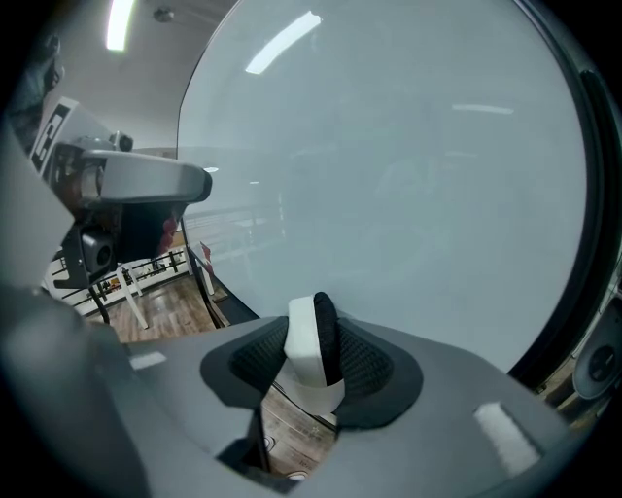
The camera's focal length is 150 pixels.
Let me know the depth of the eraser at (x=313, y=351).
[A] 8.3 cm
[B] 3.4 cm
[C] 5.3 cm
A
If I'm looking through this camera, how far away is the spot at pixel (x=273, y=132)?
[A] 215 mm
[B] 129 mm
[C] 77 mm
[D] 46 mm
B
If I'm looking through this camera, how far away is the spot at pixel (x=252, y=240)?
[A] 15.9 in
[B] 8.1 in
B
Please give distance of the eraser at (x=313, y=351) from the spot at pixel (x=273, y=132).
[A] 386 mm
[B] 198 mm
B
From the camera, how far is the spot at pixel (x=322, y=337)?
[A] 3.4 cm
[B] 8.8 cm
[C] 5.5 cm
B
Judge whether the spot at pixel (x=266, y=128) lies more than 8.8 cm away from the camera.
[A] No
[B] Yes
B
